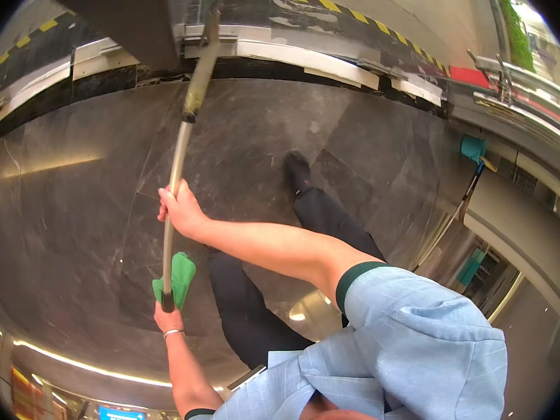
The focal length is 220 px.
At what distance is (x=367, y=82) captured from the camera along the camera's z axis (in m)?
0.792

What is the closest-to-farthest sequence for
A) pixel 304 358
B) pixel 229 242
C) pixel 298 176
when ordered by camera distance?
pixel 304 358 → pixel 229 242 → pixel 298 176

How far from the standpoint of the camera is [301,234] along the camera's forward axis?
1.057ft

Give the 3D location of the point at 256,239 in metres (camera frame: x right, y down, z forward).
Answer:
(-0.036, 0.046, 0.331)

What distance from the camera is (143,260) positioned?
31.40 inches

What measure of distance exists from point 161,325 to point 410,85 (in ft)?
5.091

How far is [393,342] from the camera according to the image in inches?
5.32

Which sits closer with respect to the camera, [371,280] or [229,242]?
[371,280]

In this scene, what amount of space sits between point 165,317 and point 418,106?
1.594 m

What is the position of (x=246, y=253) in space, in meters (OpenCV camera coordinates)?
(-0.054, 0.070, 0.341)

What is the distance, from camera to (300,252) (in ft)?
1.007

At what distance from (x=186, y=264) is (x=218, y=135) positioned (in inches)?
18.33

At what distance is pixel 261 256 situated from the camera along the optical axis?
33.4 centimetres

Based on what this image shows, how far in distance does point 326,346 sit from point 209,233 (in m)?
0.261

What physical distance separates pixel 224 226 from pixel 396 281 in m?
0.270

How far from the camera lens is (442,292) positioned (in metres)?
0.158

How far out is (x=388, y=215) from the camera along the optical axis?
52.97 inches

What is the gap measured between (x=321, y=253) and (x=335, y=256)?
2.1cm

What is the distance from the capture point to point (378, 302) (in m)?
0.197

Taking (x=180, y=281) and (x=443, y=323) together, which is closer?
(x=443, y=323)

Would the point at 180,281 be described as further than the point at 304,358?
Yes

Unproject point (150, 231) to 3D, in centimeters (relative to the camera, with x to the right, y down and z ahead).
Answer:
(-51.3, 8.2, 74.1)

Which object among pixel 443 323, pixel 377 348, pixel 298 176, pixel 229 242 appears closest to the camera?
pixel 443 323
